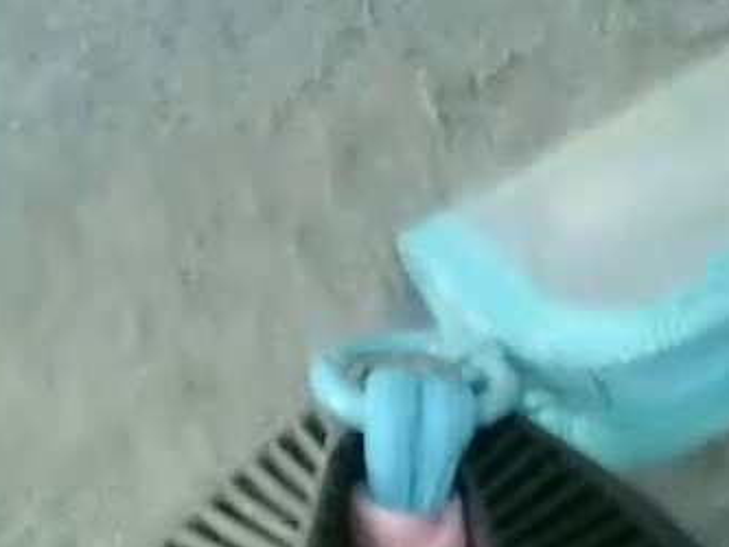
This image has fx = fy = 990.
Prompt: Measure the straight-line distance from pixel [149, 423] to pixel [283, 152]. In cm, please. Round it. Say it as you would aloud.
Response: Nine centimetres

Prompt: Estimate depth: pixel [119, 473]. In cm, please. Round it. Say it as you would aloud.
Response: Twenty-seven centimetres

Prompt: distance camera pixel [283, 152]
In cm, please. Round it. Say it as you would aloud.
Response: Thirty-one centimetres

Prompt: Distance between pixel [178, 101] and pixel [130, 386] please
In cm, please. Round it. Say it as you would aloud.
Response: Eleven centimetres

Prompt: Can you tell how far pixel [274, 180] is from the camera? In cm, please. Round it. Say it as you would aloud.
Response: Thirty centimetres

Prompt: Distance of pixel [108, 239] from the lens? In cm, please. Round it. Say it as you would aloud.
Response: Thirty-two centimetres

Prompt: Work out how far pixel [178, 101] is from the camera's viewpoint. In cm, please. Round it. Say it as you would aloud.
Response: Thirty-four centimetres

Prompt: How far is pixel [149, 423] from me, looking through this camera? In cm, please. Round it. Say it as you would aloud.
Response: Twenty-seven centimetres

